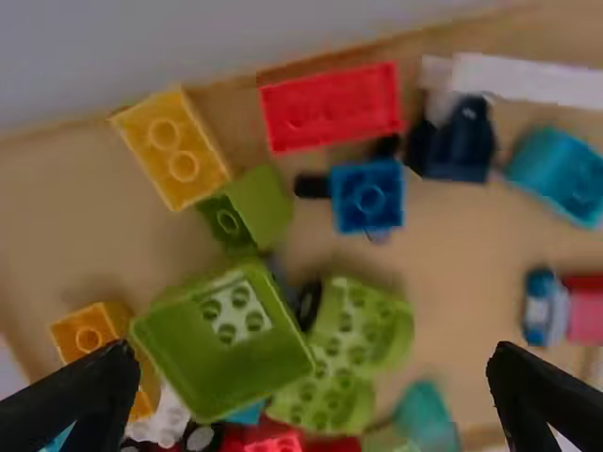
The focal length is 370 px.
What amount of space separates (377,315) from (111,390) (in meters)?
0.145

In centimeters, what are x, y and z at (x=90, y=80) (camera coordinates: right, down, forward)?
(-10.5, -7.1, 17.4)

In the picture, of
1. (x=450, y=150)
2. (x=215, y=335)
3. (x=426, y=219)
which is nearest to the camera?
(x=450, y=150)

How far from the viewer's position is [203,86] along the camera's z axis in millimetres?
178

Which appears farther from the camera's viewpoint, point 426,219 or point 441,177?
point 426,219

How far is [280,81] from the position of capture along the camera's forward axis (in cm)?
18.0

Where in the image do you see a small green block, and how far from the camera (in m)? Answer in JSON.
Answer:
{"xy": [259, 207], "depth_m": 0.176}

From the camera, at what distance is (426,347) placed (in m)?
0.233

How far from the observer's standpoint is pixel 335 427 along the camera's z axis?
0.693 feet

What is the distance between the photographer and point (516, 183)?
0.631 feet

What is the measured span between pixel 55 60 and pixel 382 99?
0.510 ft

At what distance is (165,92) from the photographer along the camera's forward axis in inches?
6.27

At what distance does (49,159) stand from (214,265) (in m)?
0.097

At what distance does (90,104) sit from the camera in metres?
0.177

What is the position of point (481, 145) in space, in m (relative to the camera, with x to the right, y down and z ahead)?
(0.076, -0.037, 0.161)

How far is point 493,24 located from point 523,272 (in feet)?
0.465

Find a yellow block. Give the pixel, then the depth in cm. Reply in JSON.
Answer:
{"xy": [171, 149], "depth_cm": 16.5}

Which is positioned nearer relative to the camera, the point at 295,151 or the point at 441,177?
the point at 441,177

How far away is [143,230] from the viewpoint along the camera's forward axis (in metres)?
0.196
